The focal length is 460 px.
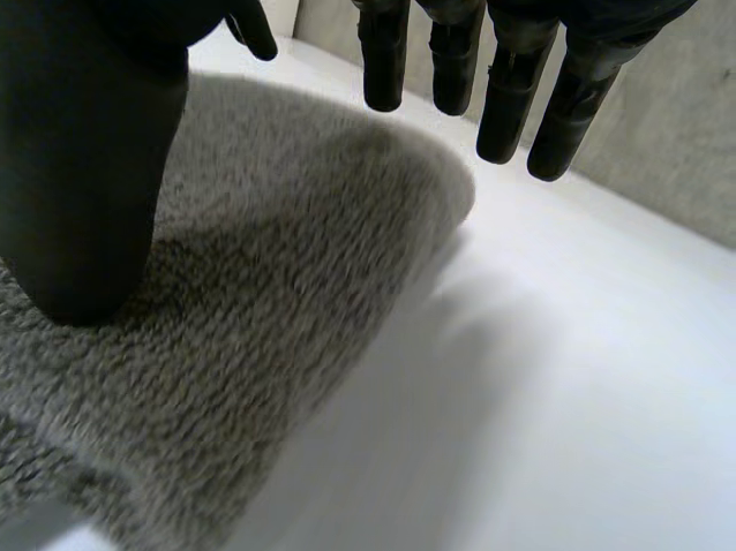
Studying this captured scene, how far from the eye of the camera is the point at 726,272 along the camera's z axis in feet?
1.377

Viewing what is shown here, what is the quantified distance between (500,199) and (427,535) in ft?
1.007

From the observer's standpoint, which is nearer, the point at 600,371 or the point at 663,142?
the point at 600,371

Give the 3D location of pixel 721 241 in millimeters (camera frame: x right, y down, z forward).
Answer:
(390, -38, 499)

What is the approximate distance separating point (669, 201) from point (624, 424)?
435 millimetres

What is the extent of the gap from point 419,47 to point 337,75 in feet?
0.476

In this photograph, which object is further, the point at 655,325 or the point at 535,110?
the point at 535,110

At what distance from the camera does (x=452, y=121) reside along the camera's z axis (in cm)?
61.4

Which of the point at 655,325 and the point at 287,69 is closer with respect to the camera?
the point at 655,325

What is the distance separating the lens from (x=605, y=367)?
222 millimetres

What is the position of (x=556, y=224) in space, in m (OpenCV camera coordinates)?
(0.157, -0.043, 0.379)

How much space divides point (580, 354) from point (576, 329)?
2.2 centimetres

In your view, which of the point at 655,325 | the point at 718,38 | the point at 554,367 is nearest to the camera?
the point at 554,367

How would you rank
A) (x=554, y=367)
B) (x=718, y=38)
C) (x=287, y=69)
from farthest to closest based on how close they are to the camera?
1. (x=287, y=69)
2. (x=718, y=38)
3. (x=554, y=367)

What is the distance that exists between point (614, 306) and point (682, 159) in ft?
1.100

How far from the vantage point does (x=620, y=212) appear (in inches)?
19.04

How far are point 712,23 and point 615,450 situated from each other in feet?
1.654

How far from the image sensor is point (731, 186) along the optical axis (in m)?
0.483

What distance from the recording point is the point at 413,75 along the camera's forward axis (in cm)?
70.7

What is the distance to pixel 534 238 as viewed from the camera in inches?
13.24

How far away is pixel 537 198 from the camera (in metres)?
0.424

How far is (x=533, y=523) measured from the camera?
141mm

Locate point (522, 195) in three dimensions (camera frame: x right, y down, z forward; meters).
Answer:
(0.141, -0.073, 0.415)
